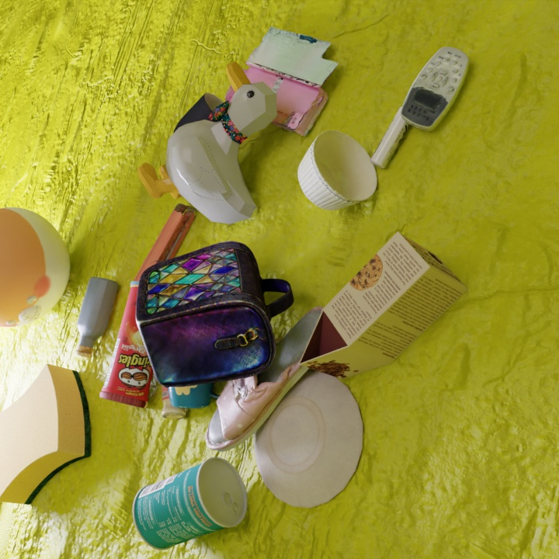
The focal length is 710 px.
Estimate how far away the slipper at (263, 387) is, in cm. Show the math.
Edge pixels: (319, 321), (205, 435)
Physical size across the line of sight: about 23.4 cm
Size in pixels = sqrt((319 - 205)^2 + (435 - 321)^2) = 161 px
Depth = focal length * physical size / size in pixels = 710 * 23.4 / 161 = 103.2 cm
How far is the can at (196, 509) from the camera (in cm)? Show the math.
Edge pixels: (137, 529), (243, 483)
Physical size across the line of sight: about 17.2 cm
Size in pixels = sqrt((243 - 137)^2 + (529 - 483)^2) = 116 px
Depth = focal length * physical size / size in pixels = 710 * 17.2 / 116 = 105.3 cm
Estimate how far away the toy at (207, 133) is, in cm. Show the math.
Edge pixels: (259, 82), (159, 196)
Physical size across the line of sight: about 25.8 cm
Size in pixels = sqrt((259 - 159)^2 + (196 - 82)^2) = 152 px
Depth = focal length * physical size / size in pixels = 710 * 25.8 / 152 = 120.5 cm
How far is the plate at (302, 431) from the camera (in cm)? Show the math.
Edge pixels: (311, 371), (310, 507)
Physical size across the line of sight: about 18.8 cm
Size in pixels = sqrt((311 - 310)^2 + (507 - 371)^2) = 136 px
Depth = focal length * physical size / size in pixels = 710 * 18.8 / 136 = 98.1 cm
